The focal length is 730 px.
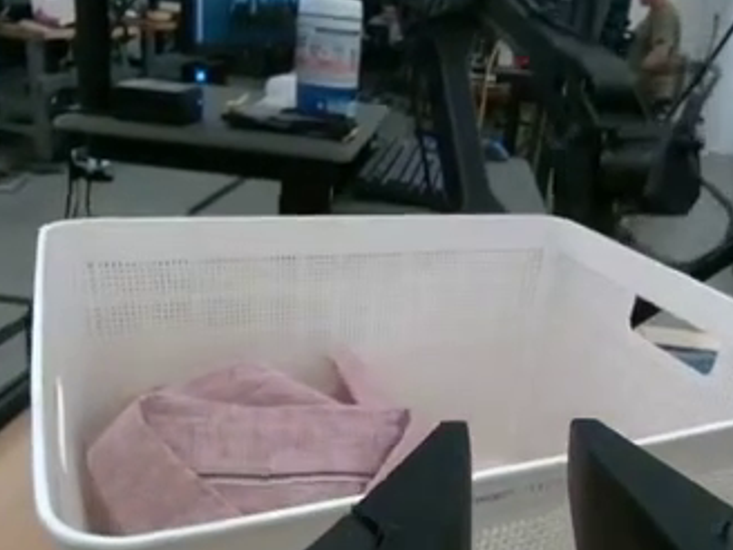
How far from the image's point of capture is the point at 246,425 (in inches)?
16.18

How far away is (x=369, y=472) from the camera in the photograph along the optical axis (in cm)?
44.0

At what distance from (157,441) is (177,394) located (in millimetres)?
44

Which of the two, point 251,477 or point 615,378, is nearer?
point 251,477

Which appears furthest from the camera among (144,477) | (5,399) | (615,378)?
(5,399)

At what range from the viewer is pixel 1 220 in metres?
3.990

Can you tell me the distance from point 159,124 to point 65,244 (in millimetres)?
817

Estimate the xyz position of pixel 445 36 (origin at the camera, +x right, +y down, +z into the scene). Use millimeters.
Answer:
(87, -253, 781)

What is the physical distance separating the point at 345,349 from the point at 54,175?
15.890ft

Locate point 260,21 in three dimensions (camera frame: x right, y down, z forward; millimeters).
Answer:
(-176, -431, 1288)

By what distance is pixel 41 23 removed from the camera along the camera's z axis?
5025 mm

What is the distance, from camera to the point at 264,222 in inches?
18.98

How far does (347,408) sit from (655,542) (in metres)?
0.393

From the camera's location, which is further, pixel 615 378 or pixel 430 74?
pixel 430 74

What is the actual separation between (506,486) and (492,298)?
345 mm

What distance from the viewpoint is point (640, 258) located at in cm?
48.0

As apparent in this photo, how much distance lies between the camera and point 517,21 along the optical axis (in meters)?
0.690

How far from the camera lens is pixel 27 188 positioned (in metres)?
4.575

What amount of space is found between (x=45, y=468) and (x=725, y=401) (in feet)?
1.189

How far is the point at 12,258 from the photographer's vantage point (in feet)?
11.411

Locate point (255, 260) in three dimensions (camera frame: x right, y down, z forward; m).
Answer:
(-0.070, -0.009, 0.484)

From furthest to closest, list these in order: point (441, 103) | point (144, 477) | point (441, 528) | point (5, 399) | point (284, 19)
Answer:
1. point (284, 19)
2. point (441, 103)
3. point (5, 399)
4. point (144, 477)
5. point (441, 528)

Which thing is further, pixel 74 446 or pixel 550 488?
pixel 74 446
